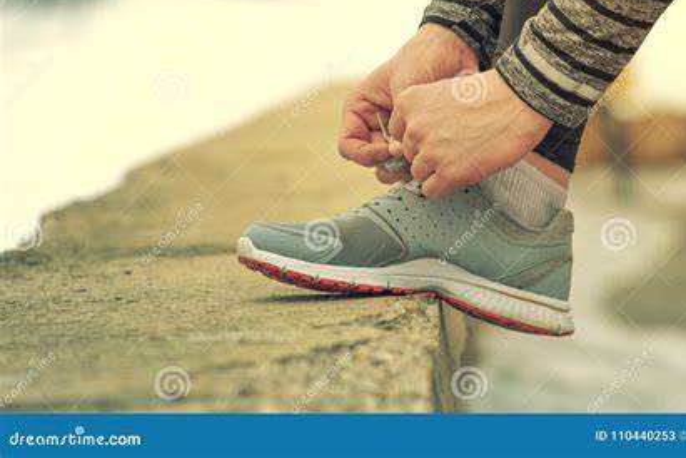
(1) I want to know how far the sweater cuff @ (546, 87) is from the camera. Give it in metres.
Solution: 1.25 metres
(2) Roughly how long would you say the shoe sole @ (421, 281) is? Give it in metres.
Solution: 0.30 metres
(3) What is the maximum extent of the sweater cuff @ (546, 87)? Give it in metres.
Solution: 0.08 metres
(4) distance camera the shoe toe cap
Give it in metres.
Solution: 1.43 metres
(5) If you measured the sneaker with a tape, what would you get along its longest side? Give it in metres.
Solution: 0.29 metres
